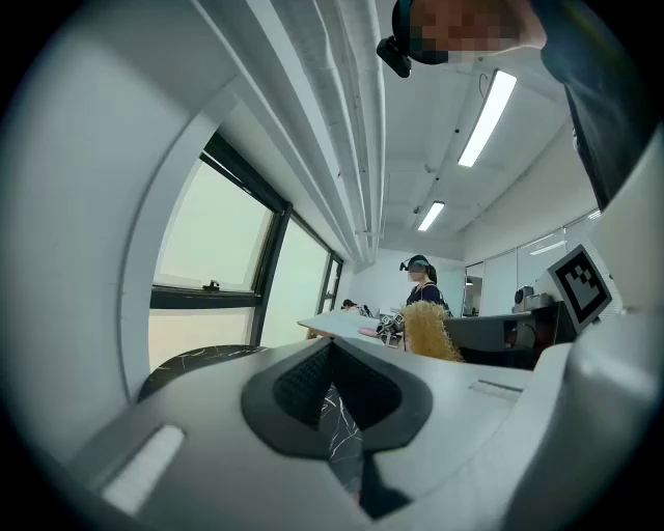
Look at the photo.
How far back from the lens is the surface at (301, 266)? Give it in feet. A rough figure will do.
7
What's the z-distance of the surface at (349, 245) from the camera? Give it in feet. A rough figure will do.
9
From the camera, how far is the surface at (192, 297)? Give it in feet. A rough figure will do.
2
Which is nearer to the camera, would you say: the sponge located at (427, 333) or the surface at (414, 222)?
sponge located at (427, 333)
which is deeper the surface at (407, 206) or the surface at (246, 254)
surface at (407, 206)
